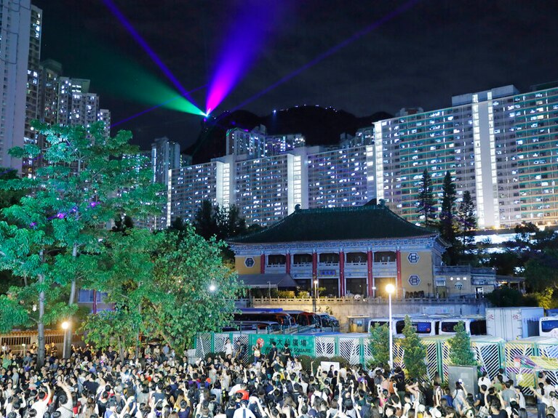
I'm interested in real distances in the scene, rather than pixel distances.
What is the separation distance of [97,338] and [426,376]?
12.1 m

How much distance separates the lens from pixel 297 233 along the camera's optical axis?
55.9 m

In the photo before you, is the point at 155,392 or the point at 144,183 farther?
the point at 144,183

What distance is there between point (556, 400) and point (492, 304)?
37871mm

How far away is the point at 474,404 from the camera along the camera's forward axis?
12402 millimetres

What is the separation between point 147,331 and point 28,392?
9.35 meters

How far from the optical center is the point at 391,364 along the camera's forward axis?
731 inches

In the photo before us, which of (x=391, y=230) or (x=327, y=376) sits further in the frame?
(x=391, y=230)

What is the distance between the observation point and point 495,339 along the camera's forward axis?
71.8ft

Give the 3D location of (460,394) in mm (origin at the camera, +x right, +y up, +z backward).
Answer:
(4121, -4207, -12914)

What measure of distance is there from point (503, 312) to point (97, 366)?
1747 centimetres

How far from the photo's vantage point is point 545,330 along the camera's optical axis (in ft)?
80.9

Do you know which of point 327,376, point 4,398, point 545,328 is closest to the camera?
point 4,398

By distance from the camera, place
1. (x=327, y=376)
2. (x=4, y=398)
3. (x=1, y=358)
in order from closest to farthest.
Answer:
(x=4, y=398) < (x=327, y=376) < (x=1, y=358)

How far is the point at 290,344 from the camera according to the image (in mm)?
22455

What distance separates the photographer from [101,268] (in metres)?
22.3

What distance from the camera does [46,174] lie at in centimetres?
2230

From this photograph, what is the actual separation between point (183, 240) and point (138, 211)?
2.55 metres

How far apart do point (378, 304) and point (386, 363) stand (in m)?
25.8

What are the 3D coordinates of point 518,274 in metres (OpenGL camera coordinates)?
(31.27, -8.56, -74.64)

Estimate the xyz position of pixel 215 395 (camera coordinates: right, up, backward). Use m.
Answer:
(-1.58, -4.65, -14.08)

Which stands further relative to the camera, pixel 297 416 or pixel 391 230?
pixel 391 230

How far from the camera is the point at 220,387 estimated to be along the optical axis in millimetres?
15388
